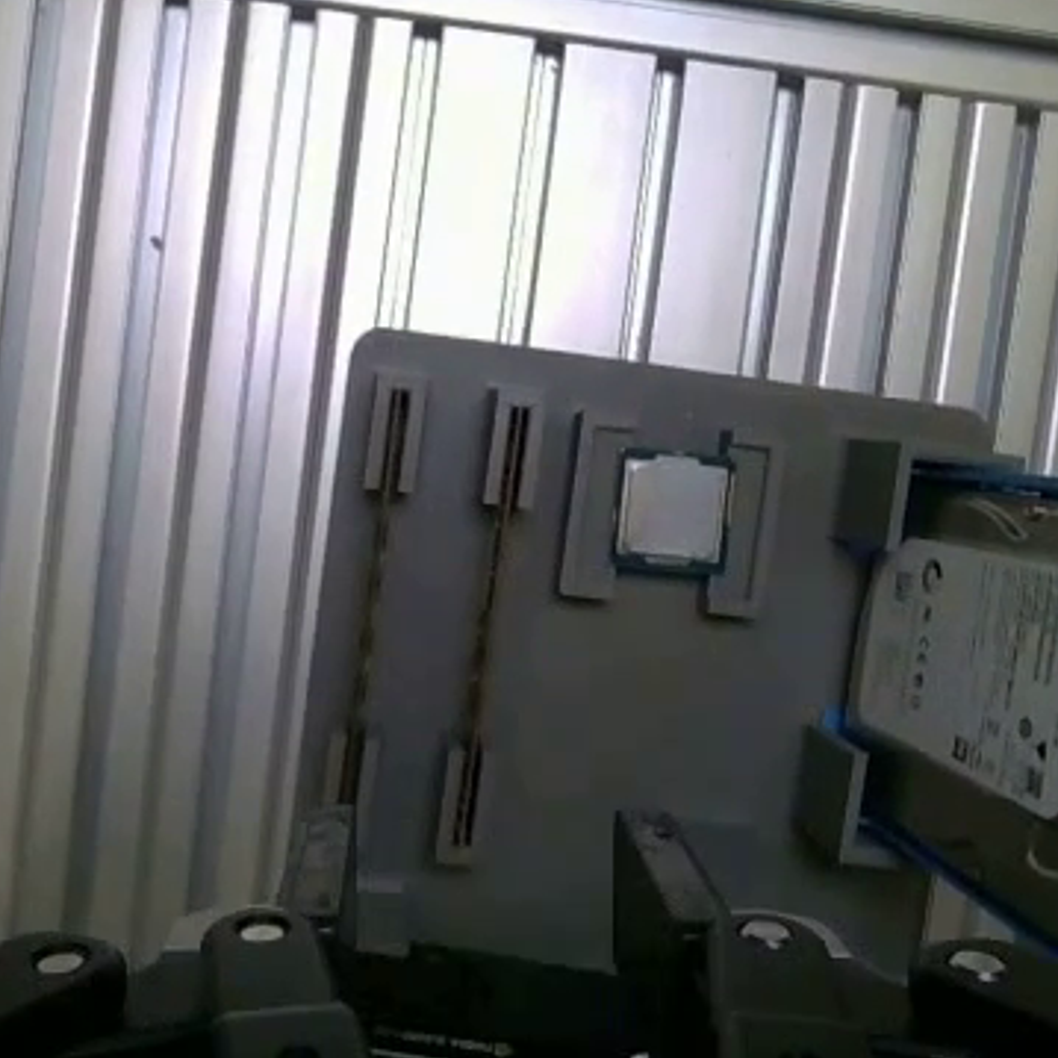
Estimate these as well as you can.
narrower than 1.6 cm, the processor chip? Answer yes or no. no
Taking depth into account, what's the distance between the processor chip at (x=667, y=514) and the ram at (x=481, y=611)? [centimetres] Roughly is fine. I'd say 7 cm.
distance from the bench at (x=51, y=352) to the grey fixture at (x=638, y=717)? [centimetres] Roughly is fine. About 22 cm apart.
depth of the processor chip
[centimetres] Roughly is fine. The depth is 36 cm.
